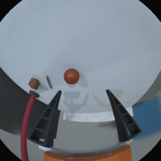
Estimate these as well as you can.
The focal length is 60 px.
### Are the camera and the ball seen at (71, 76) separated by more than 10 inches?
no

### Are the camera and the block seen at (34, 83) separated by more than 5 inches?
yes

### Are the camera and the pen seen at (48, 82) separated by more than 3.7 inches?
yes

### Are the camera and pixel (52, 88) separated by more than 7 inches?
yes

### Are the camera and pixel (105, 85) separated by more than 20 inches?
no

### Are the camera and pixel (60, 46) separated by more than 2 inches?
yes

